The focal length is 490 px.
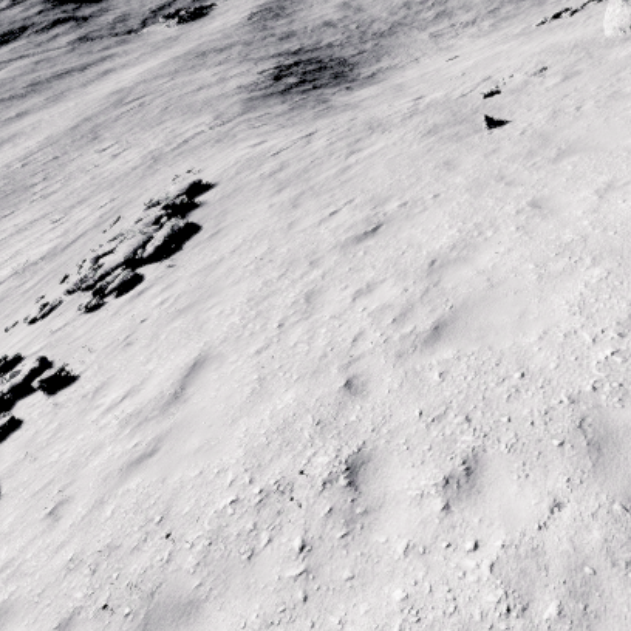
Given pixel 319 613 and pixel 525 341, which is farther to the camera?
pixel 525 341

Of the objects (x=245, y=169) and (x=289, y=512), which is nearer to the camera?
(x=289, y=512)

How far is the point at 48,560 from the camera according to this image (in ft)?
19.6

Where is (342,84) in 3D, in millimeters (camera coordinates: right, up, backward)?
(2114, 17753, -36770)

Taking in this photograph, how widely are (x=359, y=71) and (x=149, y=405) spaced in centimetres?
4074

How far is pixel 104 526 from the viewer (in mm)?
6001

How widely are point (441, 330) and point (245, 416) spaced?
9.11 feet

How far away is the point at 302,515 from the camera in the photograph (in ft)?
15.8

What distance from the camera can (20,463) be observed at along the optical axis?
831 cm

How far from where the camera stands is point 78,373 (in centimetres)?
1034

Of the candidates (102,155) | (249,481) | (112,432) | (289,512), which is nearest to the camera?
(289,512)

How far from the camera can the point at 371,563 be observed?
413 centimetres

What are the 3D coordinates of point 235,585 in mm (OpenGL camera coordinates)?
(-685, -2339, -4501)

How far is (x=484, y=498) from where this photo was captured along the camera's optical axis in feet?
13.7

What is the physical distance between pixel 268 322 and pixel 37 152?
4367cm

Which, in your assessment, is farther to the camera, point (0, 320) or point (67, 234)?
point (67, 234)

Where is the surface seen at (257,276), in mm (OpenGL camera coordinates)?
(-1196, 859, -10389)

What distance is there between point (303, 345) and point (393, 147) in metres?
9.99

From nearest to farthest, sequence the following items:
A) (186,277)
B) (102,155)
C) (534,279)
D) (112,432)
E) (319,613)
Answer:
(319,613) < (534,279) < (112,432) < (186,277) < (102,155)

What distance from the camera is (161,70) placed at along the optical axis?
62954 mm

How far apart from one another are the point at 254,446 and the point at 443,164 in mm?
8874

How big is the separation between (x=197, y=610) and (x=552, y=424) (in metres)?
3.53

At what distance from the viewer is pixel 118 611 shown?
4.87 meters
